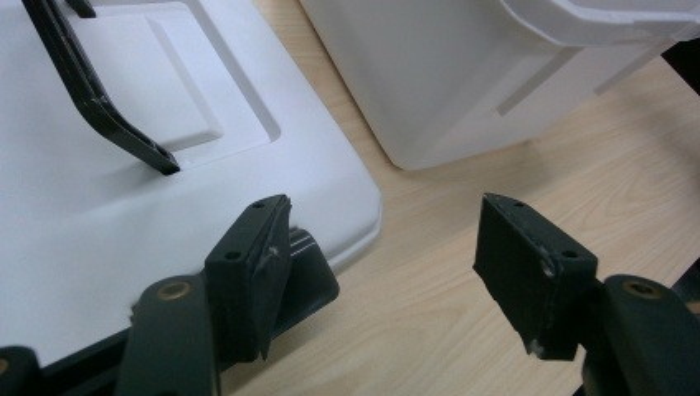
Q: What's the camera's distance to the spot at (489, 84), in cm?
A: 16.2 cm
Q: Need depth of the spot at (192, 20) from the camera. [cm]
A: 19.7 cm
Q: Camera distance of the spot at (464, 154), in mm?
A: 245 mm
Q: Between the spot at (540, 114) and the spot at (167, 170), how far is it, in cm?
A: 22.5 cm
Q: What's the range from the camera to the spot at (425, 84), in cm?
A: 18.4 cm
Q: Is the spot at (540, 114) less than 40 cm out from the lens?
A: Yes
